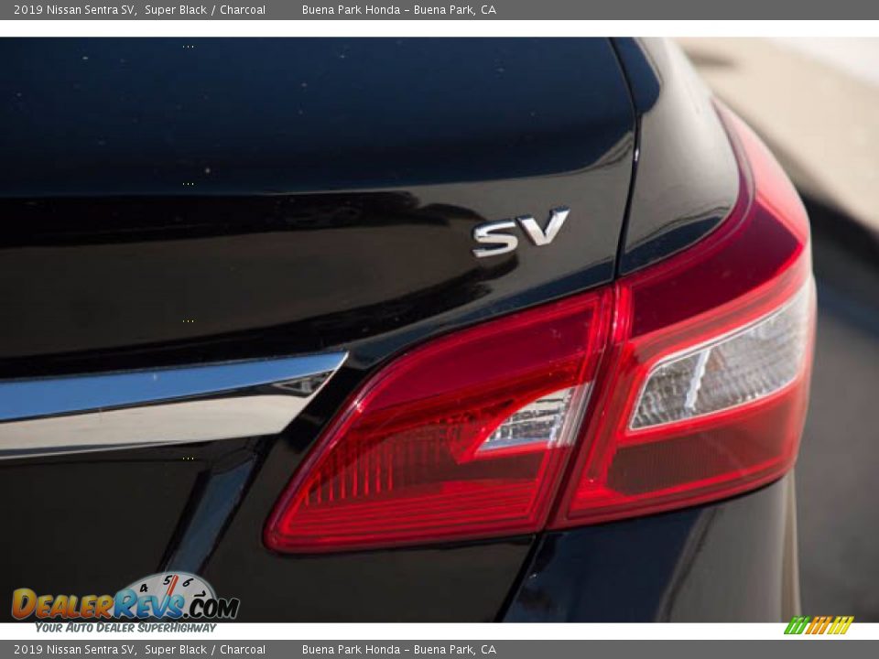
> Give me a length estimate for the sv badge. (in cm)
approximately 7.1 centimeters
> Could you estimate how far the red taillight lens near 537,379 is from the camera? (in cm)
approximately 119.4 centimeters
